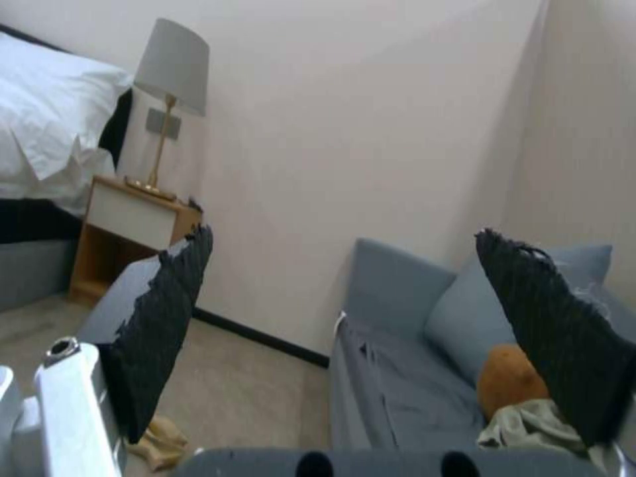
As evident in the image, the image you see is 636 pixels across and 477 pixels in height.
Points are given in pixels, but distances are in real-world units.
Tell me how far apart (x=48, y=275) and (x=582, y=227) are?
2.170 m

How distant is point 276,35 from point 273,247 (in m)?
0.871

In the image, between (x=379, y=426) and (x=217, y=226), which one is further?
(x=217, y=226)

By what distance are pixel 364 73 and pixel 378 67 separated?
81 millimetres

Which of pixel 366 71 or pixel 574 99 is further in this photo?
pixel 366 71

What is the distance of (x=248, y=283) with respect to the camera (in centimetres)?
176.6

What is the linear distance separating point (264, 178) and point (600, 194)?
147.5 cm

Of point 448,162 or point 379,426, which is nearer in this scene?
point 379,426

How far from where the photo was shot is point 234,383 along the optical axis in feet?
4.265

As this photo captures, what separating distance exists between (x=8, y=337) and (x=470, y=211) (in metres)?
2.033

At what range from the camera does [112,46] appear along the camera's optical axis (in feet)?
5.724

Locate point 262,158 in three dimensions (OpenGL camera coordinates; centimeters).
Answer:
(-31.2, 33.6, -176.7)

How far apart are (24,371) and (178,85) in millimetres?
980

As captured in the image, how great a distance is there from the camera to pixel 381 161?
5.824 ft

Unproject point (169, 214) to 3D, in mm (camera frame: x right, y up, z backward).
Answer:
(-659, 85, -1413)

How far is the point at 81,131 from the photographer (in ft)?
4.693

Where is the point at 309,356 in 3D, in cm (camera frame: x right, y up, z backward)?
(-5.4, -47.9, -177.3)

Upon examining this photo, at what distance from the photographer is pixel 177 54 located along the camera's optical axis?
4.691ft

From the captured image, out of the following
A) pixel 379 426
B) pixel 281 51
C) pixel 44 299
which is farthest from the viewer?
pixel 281 51

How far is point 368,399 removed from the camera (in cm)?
74.4

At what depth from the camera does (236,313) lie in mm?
1762

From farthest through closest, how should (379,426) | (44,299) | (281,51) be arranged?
1. (281,51)
2. (44,299)
3. (379,426)

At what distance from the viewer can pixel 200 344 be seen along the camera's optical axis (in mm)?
1512
